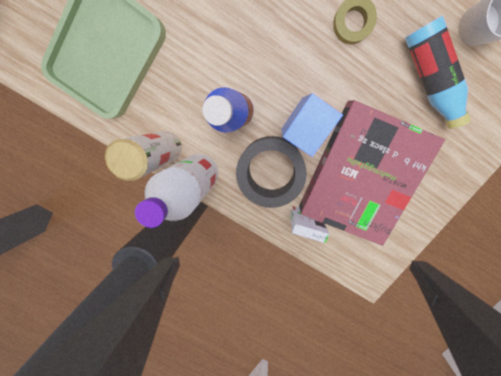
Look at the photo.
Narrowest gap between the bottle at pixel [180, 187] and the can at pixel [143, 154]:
1.1 centimetres
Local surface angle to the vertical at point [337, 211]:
90 degrees
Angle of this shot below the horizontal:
73 degrees
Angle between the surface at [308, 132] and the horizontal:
0 degrees
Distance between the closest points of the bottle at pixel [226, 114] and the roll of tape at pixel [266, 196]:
2.9 centimetres
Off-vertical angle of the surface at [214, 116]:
90 degrees
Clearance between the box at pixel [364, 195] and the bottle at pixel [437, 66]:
1.9 centimetres
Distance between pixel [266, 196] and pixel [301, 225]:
7.4 centimetres
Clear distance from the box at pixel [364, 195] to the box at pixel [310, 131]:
2.7 centimetres
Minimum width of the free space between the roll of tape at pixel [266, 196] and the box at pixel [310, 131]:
0.9 centimetres
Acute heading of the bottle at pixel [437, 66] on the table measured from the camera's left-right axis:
59 degrees
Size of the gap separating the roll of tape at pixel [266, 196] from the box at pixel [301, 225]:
2.3 centimetres
